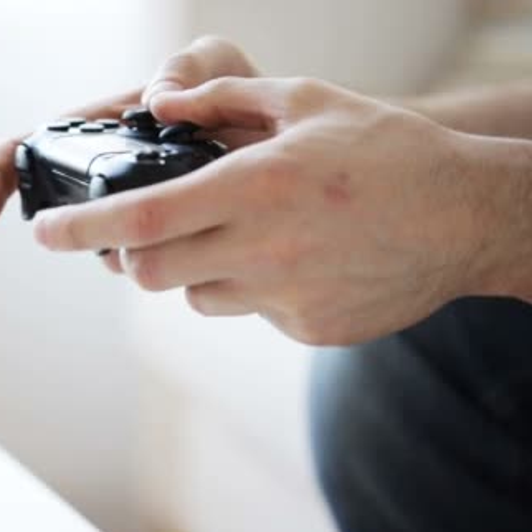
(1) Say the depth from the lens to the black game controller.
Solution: approximately 33.9 inches
